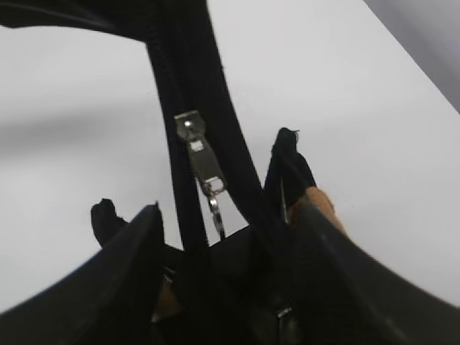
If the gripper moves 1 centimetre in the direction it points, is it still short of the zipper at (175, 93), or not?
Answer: yes
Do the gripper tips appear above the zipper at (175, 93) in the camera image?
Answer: no
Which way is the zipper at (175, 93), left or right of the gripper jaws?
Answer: left
